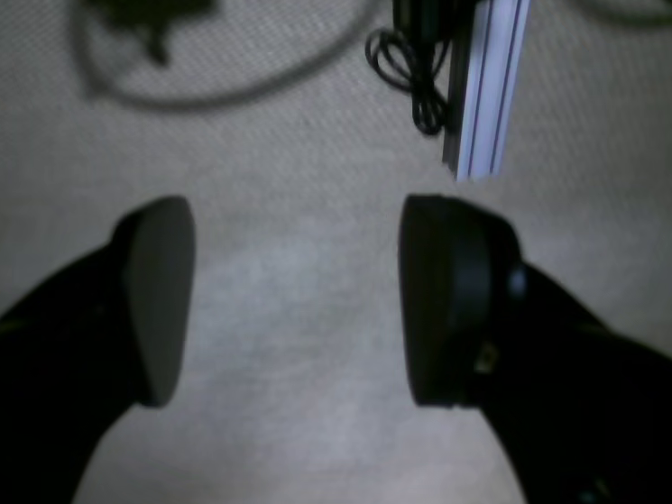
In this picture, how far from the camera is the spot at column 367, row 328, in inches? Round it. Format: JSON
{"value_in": 34}
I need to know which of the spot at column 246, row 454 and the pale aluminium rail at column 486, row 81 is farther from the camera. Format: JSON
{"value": "spot at column 246, row 454"}
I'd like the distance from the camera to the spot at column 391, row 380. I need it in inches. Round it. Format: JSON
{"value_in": 37}
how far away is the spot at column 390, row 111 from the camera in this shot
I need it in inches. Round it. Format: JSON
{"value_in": 26}
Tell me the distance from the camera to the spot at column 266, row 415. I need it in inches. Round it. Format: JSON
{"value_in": 39}
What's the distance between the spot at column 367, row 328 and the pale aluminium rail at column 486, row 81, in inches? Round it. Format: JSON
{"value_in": 18}
